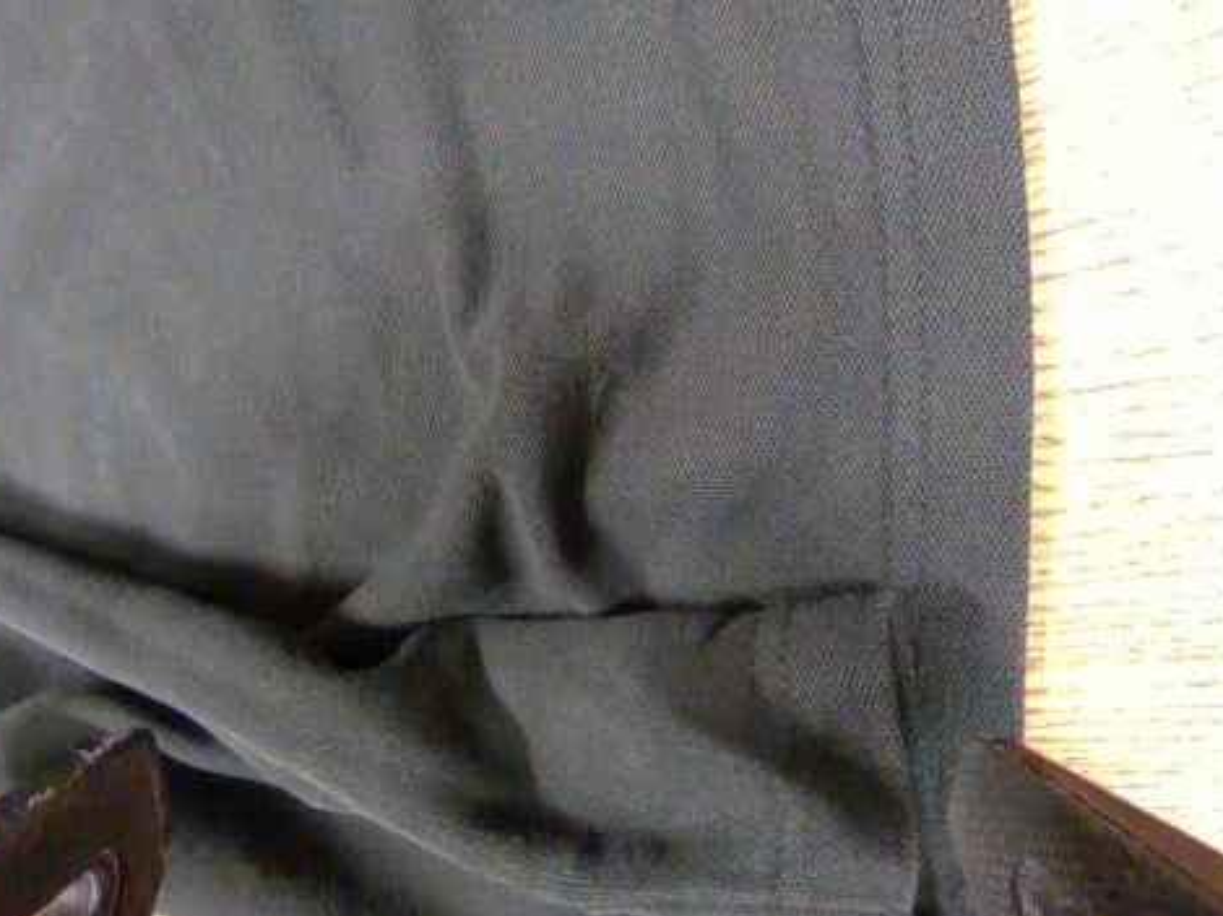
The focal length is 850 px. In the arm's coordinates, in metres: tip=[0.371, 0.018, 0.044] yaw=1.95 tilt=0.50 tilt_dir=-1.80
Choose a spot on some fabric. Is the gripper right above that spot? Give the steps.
Fabric: pixel (394, 373)
Where the gripper would land: (711, 629)
Offset right in the image ~ -0.065 m
Offset up in the image ~ 0.041 m
Image right, in the arm's axes = (cos(yaw), sin(yaw)) = (cos(1.95), sin(1.95)) = (-0.370, 0.929)
Image up, in the arm's axes = (-sin(yaw), cos(yaw)) = (-0.929, -0.370)
Move = offset right * image right + offset up * image up = -0.065 * (-0.370, 0.929) + 0.041 * (-0.929, -0.370) = (-0.014, -0.076) m
Goal = tip + move = (0.371, 0.018) + (-0.014, -0.076) = (0.357, -0.058) m
Distance to move = sqrt((-0.014)**2 + (-0.076)**2) = 0.077 m
Lined up (within 0.02 m)? 0.077 >= 0.02, so no
